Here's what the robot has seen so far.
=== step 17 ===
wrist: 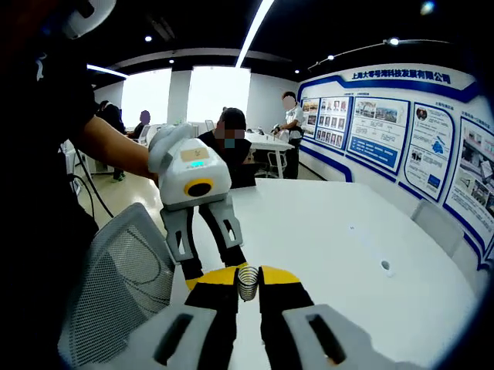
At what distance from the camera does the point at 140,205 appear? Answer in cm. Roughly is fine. 30 cm
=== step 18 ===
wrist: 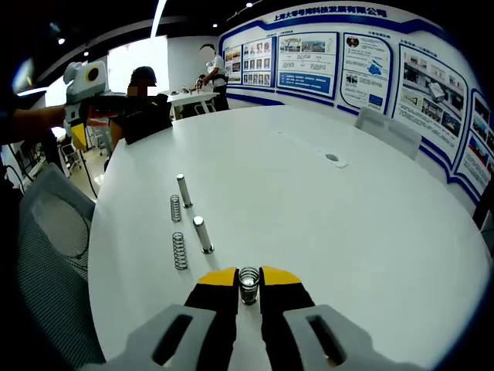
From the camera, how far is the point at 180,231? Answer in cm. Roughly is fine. 22 cm
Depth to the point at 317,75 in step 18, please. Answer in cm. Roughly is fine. 176 cm
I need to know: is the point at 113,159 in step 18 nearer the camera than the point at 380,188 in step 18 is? no
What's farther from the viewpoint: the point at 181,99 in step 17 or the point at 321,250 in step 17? the point at 181,99 in step 17
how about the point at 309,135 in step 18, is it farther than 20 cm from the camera yes
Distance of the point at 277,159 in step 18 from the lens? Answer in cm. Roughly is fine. 38 cm
